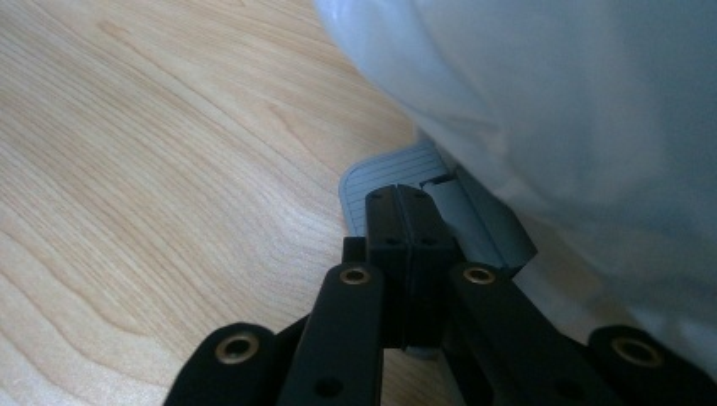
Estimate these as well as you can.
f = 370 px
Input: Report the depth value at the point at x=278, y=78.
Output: About 17.5 centimeters
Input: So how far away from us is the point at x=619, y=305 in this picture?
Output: About 9.6 centimeters
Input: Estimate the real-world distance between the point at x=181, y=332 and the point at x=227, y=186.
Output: About 5.4 centimeters
